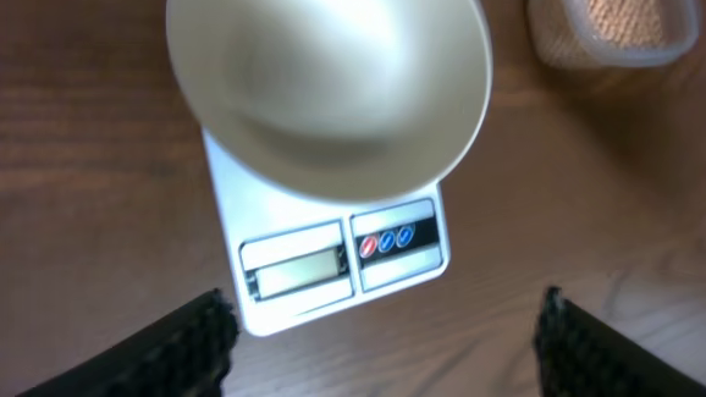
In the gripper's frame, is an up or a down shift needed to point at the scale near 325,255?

Down.

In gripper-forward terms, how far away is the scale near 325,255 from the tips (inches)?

5.7 inches.

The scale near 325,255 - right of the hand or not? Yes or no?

No

